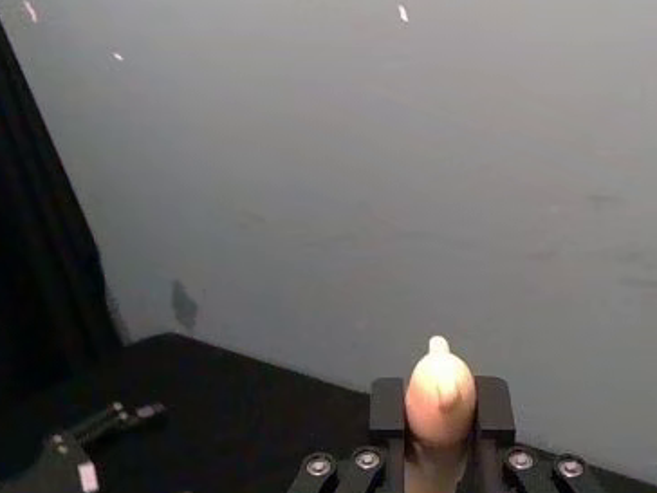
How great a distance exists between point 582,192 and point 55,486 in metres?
0.38

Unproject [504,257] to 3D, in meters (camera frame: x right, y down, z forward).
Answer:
(0.131, 0.008, 0.523)

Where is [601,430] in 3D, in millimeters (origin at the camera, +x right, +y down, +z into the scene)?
(204, 137, 525)

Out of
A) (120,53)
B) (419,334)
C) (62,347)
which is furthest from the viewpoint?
(62,347)

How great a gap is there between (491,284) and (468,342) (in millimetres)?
69

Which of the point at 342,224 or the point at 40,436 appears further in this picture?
the point at 40,436

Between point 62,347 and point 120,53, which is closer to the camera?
point 120,53

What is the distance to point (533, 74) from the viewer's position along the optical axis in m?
0.44

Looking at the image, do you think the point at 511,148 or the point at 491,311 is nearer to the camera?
the point at 511,148

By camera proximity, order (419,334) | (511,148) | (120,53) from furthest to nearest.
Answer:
(120,53)
(419,334)
(511,148)

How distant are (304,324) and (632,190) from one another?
413mm

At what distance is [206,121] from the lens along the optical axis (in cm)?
73.6

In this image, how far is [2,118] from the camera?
3.257 ft

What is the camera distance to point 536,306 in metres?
0.52

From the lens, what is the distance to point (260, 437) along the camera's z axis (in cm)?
70.4

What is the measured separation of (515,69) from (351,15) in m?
0.15

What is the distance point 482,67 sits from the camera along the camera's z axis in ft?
1.53

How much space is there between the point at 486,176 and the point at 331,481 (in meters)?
0.40

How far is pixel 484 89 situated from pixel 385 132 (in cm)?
10.7

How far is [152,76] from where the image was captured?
77.5 cm

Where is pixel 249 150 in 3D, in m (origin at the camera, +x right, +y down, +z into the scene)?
(-0.075, -0.094, 0.701)

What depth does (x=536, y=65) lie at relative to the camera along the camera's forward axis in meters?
0.43

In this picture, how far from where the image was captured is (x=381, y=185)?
0.59m
